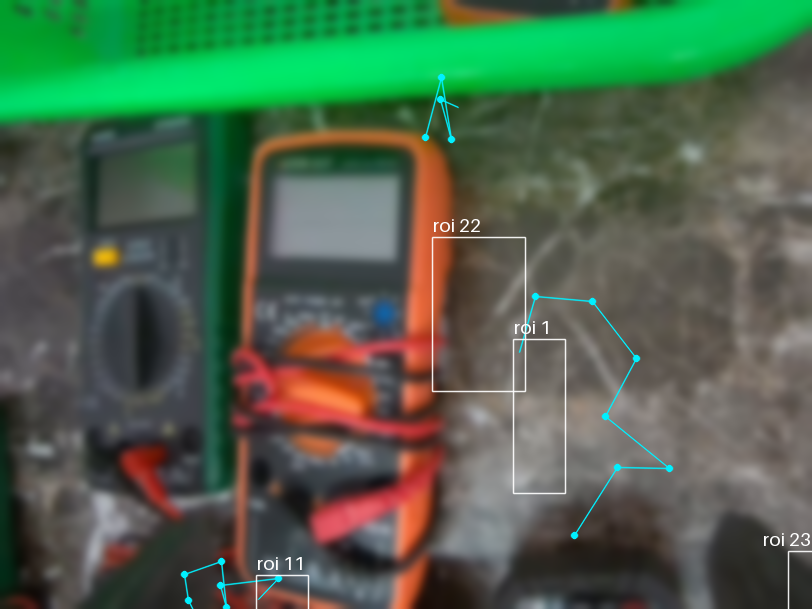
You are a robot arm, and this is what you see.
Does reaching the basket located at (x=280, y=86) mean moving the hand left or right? Left
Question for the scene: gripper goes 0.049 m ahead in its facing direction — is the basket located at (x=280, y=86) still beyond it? Yes
